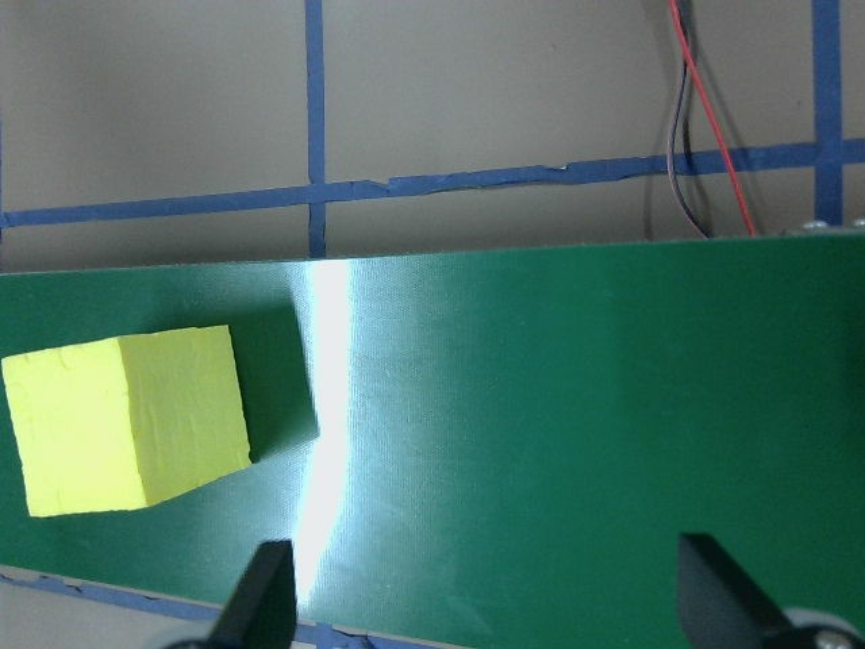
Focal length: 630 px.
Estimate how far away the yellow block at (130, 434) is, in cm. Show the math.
True size ≈ 6.2 cm
Edge pixels: (113, 338), (143, 507)
Size in the image = sqrt((143 - 113)^2 + (507 - 338)^2) = 172 px
Distance = focal length * true size / size in the image = 630 * 6.2 / 172 = 22.7 cm
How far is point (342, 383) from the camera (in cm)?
25.7
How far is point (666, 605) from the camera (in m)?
0.216
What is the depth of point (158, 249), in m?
0.374
